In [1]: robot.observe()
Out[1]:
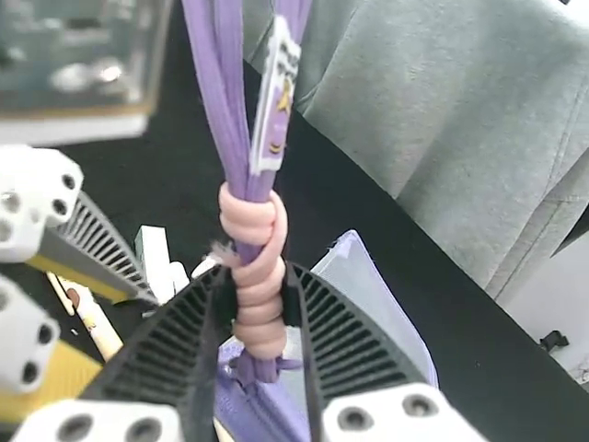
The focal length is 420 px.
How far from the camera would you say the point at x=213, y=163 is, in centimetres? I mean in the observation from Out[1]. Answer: 39.7 cm
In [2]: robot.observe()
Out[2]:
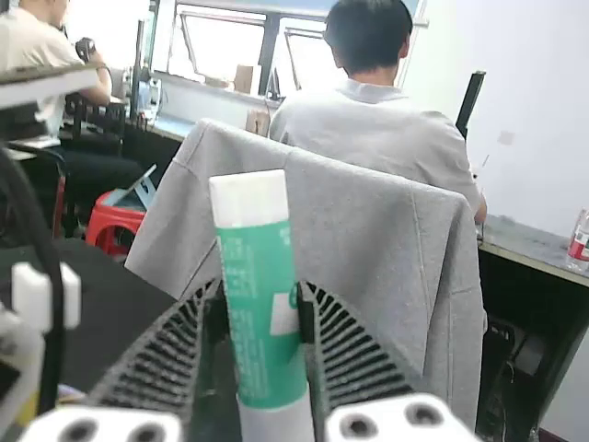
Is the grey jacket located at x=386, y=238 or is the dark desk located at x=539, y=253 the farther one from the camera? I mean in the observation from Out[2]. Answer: The dark desk
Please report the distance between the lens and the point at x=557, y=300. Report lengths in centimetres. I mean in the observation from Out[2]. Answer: 122.4 cm
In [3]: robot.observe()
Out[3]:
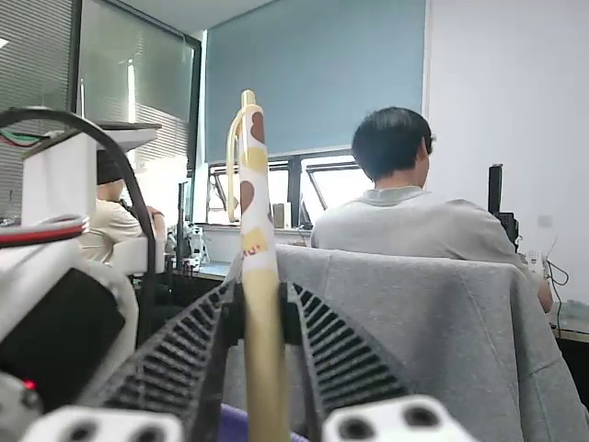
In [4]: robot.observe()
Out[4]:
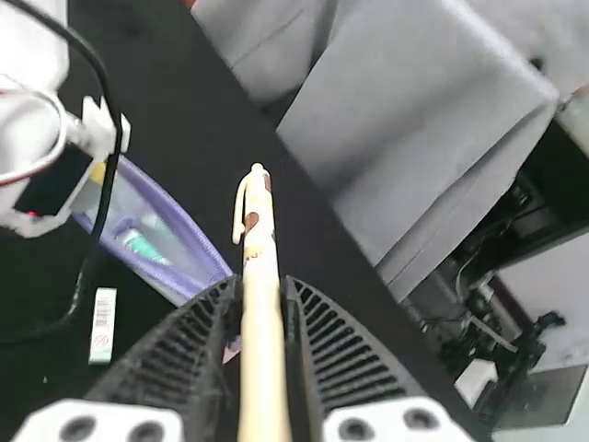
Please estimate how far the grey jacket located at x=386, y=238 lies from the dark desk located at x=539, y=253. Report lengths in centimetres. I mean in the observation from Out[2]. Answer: 91.4 cm
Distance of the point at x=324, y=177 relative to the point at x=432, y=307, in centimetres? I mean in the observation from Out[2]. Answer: 20.5 cm
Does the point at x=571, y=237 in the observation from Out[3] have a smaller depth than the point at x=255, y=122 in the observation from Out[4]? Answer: No
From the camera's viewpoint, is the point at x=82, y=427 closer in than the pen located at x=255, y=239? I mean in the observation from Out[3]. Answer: Yes
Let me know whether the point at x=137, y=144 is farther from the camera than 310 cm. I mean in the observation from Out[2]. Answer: No
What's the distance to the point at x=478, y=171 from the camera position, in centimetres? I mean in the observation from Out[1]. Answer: 51.8 cm
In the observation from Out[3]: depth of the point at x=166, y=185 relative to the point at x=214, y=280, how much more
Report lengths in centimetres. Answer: 106.5 cm
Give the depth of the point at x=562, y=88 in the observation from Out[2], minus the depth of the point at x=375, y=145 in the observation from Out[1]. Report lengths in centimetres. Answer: 105.3 cm
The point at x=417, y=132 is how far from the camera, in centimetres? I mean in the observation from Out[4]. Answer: 52.8 cm
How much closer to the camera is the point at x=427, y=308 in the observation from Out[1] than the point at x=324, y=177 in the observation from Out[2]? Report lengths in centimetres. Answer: 13.0 cm
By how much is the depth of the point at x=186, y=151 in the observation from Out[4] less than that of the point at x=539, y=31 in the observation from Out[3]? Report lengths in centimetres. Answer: 128.5 cm
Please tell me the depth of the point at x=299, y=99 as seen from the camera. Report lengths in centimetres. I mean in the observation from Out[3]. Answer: 266.5 cm
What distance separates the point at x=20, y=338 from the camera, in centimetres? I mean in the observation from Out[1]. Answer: 10.2 cm
